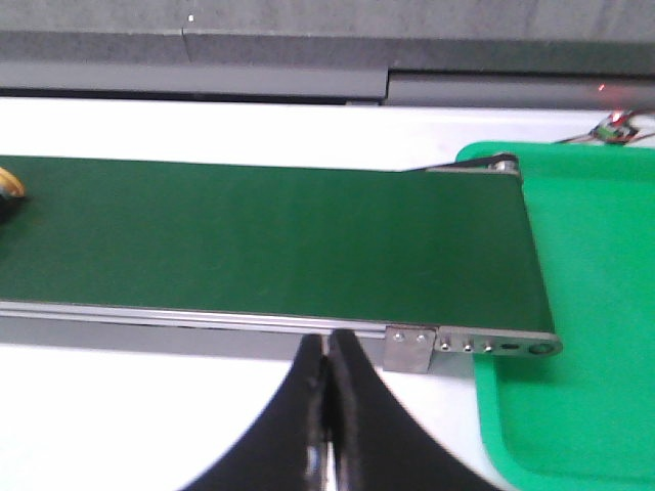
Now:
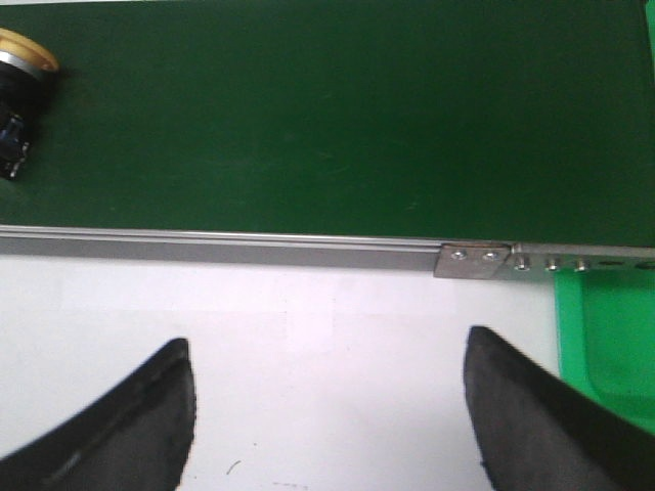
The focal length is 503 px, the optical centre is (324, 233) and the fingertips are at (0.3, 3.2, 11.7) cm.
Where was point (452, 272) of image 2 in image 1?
[396, 363]
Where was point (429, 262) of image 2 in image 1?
[378, 352]
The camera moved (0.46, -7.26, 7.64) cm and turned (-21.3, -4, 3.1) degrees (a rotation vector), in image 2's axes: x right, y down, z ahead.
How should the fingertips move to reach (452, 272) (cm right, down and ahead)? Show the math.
In image 1: (396, 363)
Lens distortion: small
Without the rotation = (396, 363) rotated by (21.3, 4, -3.1) degrees = (432, 168)
Parallax in y = 168 - 272 = -104 px
Pixels from centre = 168 - 233 = -65 px
Depth = (focal length * move down - pixels from centre * move ahead) / parallax = (503 * (-7.26) - (-65) * 7.64) / (-104) = (-3651.78 - (-496.6)) / (-104) = -3155.18 / (-104) = 30.3 cm
Right of the camera = (x - centre x) * depth / focal length = (452 - 324) * 30.3 / 503 = 7.7 cm
Down from the camera = (y - centre y) * depth / focal length = (272 - 233) * 30.3 / 503 = 2.3 cm
Offset = (right, down, depth) - fingertips = (7.7, 2.3, 30.3) - (0.3, 3.2, 11.7) = (7.4, -0.9, 18.6) cm
If I closed now, would that point be between the fingertips? no
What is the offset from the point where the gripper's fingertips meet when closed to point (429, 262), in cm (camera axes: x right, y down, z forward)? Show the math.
In image 1: (378, 352)
Lens distortion: small
Without the rotation = (378, 352) rotated by (21.3, 4, -3.1) degrees = (414, 159)
Parallax in y = 159 - 262 = -103 px
Pixels from centre = 159 - 233 = -74 px
Depth = (focal length * move down - pixels from centre * move ahead) / parallax = (503 * (-7.26) - (-74) * 7.64) / (-103) = (-3651.78 - (-565.36)) / (-103) = -3086.42 / (-103) = 30.0 cm
Right of the camera = (x - centre x) * depth / focal length = (429 - 324) * 30.0 / 503 = 6.3 cm
Down from the camera = (y - centre y) * depth / focal length = (262 - 233) * 30.0 / 503 = 1.7 cm
Offset = (right, down, depth) - fingertips = (6.3, 1.7, 30.0) - (0.3, 3.2, 11.7) = (6.0, -1.5, 18.3) cm
If I closed now, would that point be between the fingertips? no
